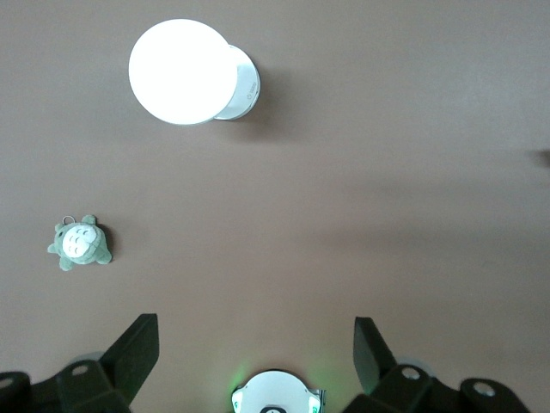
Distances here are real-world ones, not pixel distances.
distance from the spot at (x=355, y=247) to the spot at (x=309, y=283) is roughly 11.2 cm
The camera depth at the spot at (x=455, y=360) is 66.4 cm.
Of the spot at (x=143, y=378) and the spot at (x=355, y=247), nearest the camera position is the spot at (x=143, y=378).
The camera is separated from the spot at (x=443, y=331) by 65.1 cm.
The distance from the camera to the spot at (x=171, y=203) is 62.2 cm.
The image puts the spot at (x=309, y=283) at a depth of 64.4 cm.
